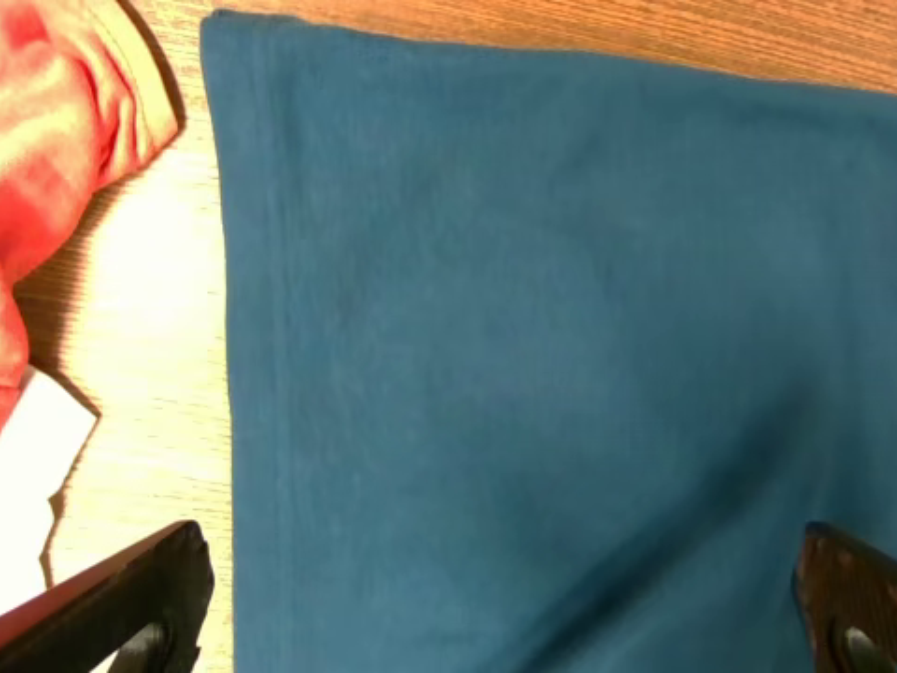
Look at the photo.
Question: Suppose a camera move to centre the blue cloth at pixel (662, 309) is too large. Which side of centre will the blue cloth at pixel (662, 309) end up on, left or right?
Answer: left

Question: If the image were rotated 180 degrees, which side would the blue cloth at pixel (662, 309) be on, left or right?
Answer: left

